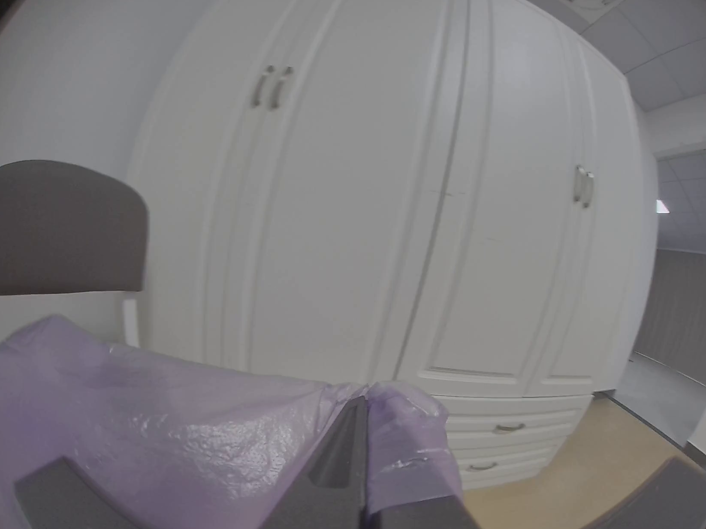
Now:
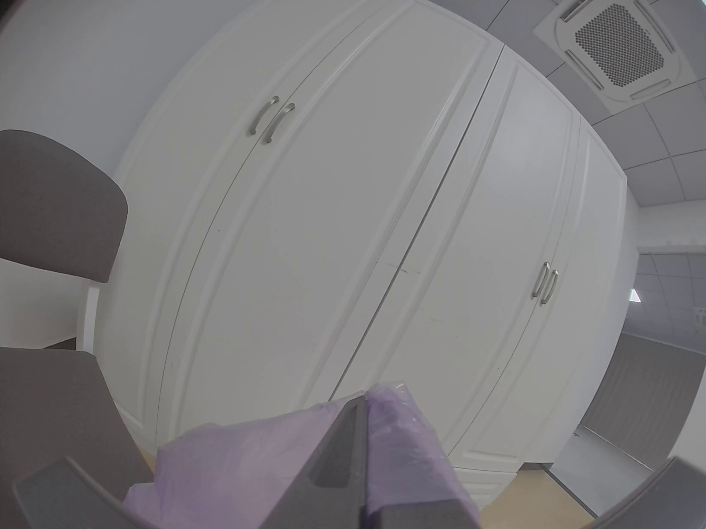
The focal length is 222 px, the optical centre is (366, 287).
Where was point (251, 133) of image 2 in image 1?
[256, 104]
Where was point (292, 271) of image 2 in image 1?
[336, 220]
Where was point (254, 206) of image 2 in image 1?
[281, 168]
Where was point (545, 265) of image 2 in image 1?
[578, 168]
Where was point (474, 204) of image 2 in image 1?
[495, 118]
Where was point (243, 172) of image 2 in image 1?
[259, 141]
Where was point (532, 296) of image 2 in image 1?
[574, 200]
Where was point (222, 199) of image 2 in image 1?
[245, 172]
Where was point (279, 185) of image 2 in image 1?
[300, 142]
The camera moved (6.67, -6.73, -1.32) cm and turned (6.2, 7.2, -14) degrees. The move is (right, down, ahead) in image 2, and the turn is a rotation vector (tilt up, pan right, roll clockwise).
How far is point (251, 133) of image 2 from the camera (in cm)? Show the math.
Same point in image 1: (256, 104)
Lens distortion: too large to triangulate
Depth ≈ 38.9 cm
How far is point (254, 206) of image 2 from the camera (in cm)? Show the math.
Same point in image 1: (281, 168)
Lens distortion: too large to triangulate
Depth ≈ 41.0 cm
